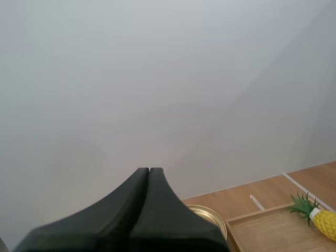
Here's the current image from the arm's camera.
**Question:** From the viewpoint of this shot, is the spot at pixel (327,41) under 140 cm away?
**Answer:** Yes.

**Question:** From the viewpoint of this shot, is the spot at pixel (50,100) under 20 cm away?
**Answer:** No.

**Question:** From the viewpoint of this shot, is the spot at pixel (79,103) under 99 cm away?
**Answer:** Yes.

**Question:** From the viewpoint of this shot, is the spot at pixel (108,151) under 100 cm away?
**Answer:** Yes.

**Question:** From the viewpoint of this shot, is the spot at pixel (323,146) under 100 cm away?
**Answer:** Yes.

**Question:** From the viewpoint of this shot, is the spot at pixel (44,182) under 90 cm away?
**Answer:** Yes.

